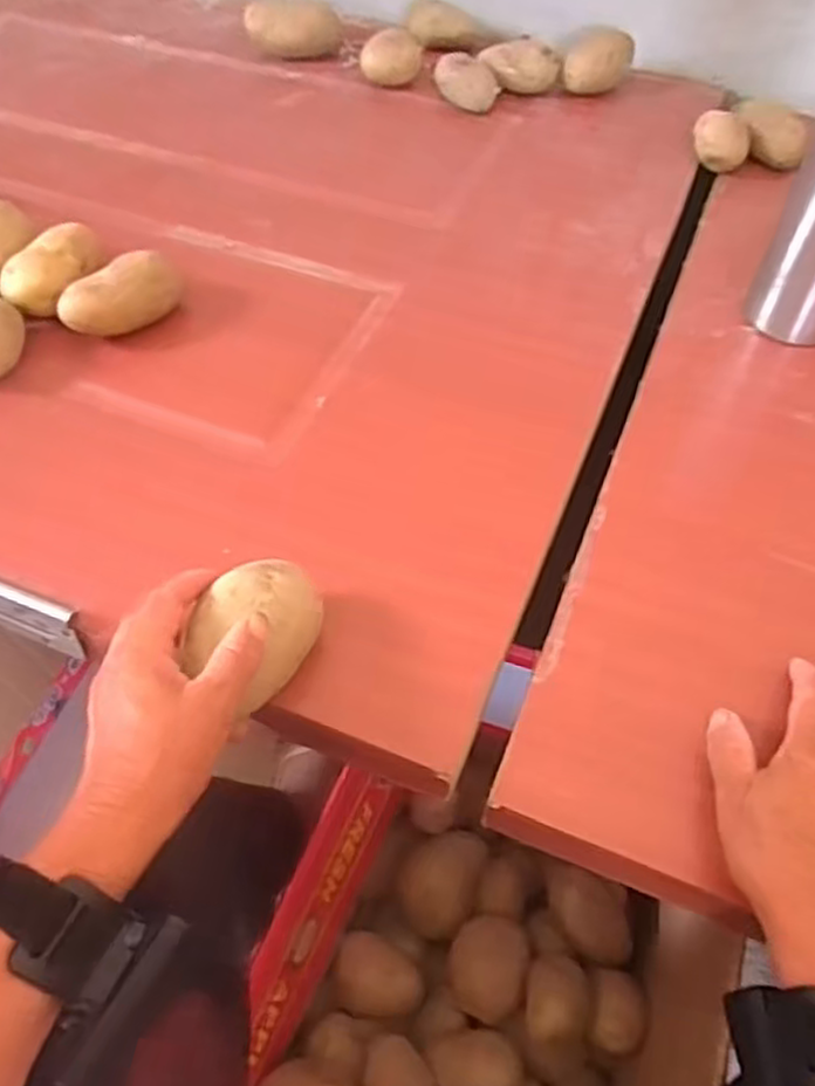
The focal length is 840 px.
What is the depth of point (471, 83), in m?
0.773
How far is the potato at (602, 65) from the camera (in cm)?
79.3
